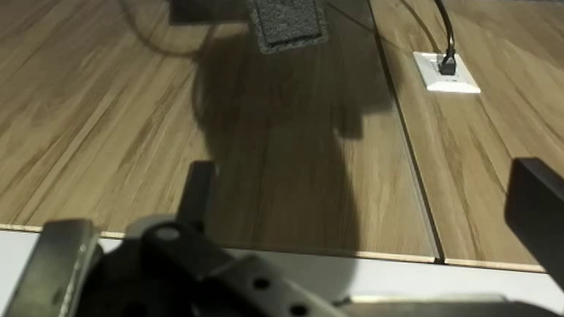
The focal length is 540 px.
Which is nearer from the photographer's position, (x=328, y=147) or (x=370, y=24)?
(x=328, y=147)

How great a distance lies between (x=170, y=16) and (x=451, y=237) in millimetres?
802

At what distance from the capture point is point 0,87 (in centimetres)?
85.3

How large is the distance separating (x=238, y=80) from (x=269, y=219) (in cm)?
34.9

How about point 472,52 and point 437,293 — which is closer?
point 437,293

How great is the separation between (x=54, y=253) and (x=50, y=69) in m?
0.900

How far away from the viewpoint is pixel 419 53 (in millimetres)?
978

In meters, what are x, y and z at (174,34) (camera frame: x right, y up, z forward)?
(-0.214, 0.247, 1.049)

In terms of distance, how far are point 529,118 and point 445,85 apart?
0.141 metres

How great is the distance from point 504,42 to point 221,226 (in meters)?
0.731

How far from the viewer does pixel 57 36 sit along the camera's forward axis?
103.9 centimetres

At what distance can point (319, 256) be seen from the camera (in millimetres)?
555

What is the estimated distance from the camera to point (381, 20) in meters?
1.123

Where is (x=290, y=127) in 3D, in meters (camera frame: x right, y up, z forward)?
(0.011, 0.045, 0.759)

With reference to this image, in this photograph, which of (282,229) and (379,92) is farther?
(379,92)

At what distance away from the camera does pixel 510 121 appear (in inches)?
30.82

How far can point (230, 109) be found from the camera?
0.801 m

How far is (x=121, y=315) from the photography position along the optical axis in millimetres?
115

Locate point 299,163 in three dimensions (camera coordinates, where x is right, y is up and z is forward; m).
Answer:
(0.022, -0.005, 0.688)

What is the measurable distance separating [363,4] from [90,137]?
0.732 meters

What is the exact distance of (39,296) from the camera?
0.093 meters

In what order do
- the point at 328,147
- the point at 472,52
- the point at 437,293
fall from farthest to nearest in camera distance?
the point at 472,52 → the point at 328,147 → the point at 437,293

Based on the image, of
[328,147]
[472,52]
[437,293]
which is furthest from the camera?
[472,52]
